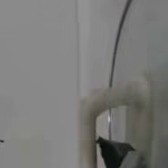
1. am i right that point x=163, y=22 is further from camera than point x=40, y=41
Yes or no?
no
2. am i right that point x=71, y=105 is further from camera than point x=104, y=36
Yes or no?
yes
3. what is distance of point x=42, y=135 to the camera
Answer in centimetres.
The depth of point x=42, y=135 is 55.8cm.
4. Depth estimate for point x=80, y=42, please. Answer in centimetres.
From where the picture was taken, point x=80, y=42 is about 49.7cm away.
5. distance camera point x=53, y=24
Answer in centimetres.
Looking through the camera, point x=53, y=24 is about 53.9cm away.
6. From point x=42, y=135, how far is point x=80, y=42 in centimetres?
Measured in 3D, the distance from point x=42, y=135 to point x=80, y=42 is 18.7cm.
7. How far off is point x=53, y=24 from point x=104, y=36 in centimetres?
Measured point to point, point x=104, y=36 and point x=53, y=24 are 17.9cm apart.
